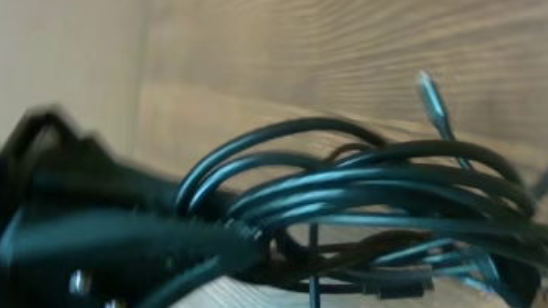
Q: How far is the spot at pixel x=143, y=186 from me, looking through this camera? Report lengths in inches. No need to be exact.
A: 7 inches
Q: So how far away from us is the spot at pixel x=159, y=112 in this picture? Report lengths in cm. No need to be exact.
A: 82 centimeters
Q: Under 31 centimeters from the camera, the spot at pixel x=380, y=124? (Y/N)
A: N
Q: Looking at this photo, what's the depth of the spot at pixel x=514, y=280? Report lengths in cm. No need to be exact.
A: 18 centimeters
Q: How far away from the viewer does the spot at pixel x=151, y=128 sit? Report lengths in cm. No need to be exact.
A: 84 centimeters
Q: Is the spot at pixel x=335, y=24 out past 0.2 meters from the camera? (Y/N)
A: Y
